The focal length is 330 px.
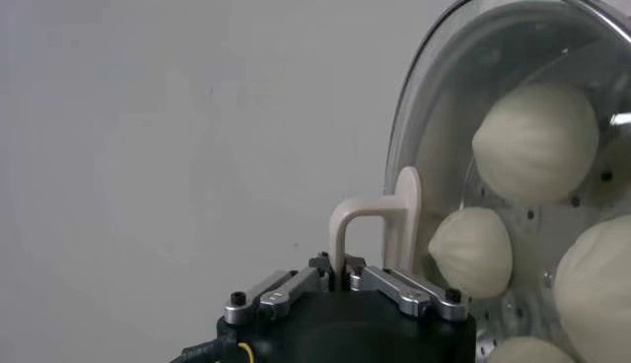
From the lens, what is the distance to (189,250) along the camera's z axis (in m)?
0.507

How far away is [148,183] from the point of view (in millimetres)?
503

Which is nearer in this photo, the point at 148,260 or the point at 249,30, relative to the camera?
the point at 249,30

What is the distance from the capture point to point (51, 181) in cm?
50.9

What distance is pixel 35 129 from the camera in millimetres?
502

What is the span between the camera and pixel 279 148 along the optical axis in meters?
0.492

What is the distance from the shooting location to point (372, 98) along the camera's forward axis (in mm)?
483

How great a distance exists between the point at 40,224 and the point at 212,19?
1.384ft

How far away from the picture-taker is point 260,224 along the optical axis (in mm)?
502

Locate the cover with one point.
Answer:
[424,118]

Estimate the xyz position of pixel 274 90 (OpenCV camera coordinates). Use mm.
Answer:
(-61, -143, 483)

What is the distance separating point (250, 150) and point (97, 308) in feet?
1.179

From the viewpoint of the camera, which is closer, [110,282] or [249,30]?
[249,30]

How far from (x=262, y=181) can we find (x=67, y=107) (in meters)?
0.324

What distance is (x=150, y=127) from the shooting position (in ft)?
1.626

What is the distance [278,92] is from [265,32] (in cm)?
8.8

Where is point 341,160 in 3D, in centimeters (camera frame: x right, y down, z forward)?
(3.9, -4.0, 49.4)
